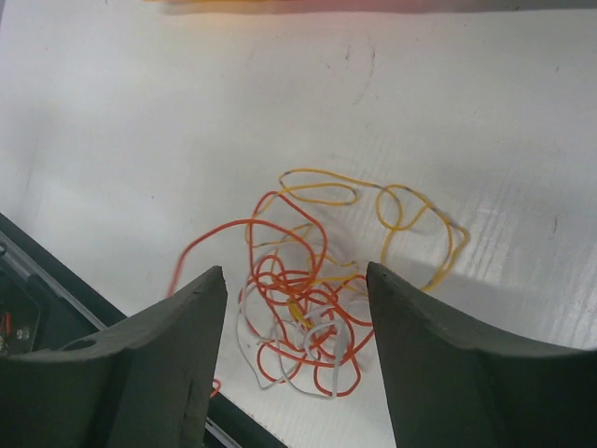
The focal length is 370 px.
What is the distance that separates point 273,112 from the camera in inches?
9.55

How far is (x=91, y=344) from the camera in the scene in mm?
72

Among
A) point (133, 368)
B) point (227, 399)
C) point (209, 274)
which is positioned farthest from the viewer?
point (227, 399)

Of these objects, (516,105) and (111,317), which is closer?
(516,105)

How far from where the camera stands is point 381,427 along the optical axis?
0.619 feet

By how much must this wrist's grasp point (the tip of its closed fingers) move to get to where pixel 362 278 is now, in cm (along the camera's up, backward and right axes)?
(-1.1, -5.2, 3.6)

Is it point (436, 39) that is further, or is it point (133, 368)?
point (436, 39)

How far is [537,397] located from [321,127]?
19.4 cm

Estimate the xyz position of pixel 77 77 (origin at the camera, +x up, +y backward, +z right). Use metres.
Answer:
(0.161, -0.388, -0.238)

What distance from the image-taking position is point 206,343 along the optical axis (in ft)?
0.38

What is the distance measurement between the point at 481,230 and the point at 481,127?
5.0cm

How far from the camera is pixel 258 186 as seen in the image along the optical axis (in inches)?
9.62

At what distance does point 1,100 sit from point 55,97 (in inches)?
6.30

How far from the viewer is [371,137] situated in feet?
0.67

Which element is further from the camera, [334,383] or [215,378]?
[215,378]

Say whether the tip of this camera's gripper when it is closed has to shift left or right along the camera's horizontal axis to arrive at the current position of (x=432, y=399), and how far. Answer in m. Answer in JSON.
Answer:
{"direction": "right", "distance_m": 0.031}

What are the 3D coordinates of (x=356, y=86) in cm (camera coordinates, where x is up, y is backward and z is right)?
(8.2, -21.2, 3.4)

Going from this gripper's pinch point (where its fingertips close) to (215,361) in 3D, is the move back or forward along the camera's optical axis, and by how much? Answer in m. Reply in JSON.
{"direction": "back", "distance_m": 0.020}

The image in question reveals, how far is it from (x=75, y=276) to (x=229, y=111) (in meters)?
0.24

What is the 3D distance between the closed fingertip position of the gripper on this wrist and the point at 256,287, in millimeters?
95

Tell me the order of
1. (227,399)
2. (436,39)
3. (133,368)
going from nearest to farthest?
(133,368), (436,39), (227,399)

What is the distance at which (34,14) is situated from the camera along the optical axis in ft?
1.52

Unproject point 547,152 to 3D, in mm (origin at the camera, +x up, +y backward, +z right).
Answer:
(33, -161, 111)

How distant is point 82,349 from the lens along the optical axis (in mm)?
68

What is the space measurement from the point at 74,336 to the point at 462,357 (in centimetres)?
38.7

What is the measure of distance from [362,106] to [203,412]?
173 mm

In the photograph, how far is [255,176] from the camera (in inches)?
9.70
